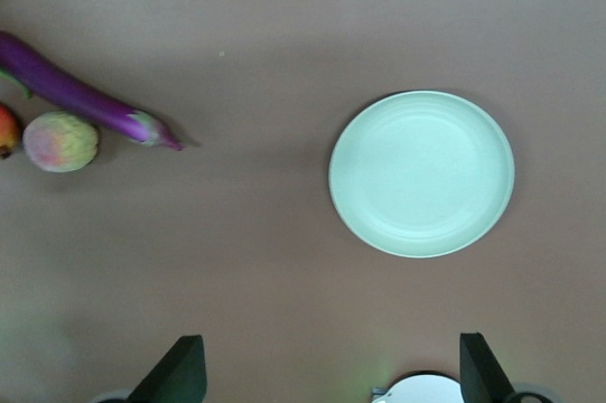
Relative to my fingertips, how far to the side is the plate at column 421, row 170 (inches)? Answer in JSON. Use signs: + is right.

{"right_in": 3.6}

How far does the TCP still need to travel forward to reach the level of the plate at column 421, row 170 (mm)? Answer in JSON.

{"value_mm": 390}

